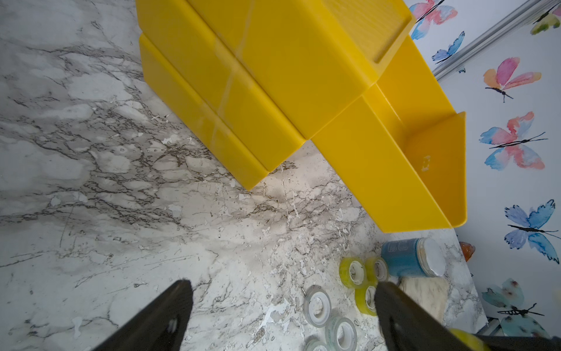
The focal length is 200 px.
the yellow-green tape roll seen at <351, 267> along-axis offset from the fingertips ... 185 mm.
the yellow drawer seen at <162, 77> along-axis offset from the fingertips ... 198 mm.
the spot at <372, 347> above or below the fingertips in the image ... Below.
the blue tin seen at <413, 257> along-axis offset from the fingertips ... 190 mm.
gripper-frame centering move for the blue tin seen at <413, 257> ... Right by 232 mm and down by 186 mm.
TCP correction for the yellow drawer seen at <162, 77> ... Left by 143 mm and up by 83 mm.
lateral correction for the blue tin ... Right.
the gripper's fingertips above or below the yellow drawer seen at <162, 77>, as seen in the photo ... Below.
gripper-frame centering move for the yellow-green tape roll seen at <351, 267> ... Right by 123 mm and down by 204 mm.
